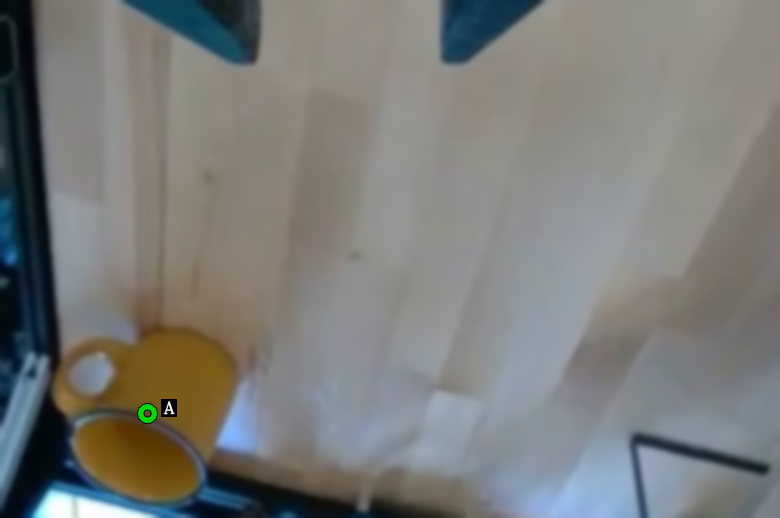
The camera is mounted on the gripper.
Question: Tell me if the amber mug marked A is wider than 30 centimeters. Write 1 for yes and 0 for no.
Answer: 0

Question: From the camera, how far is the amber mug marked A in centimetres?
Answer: 52.3 centimeters

